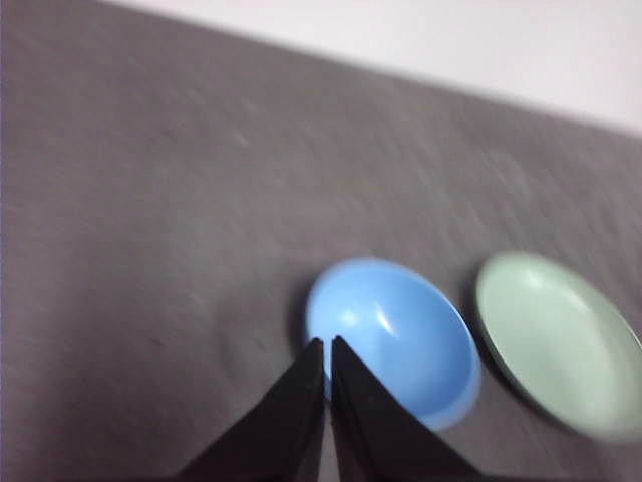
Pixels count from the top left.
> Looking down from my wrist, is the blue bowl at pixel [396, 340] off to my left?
no
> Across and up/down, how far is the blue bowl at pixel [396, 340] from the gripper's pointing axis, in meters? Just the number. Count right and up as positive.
0.057, -0.143
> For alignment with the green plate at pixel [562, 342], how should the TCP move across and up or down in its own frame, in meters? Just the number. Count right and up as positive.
0.239, -0.192
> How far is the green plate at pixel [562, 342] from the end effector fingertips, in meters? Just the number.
0.429
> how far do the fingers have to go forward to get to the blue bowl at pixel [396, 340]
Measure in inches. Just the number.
8.9
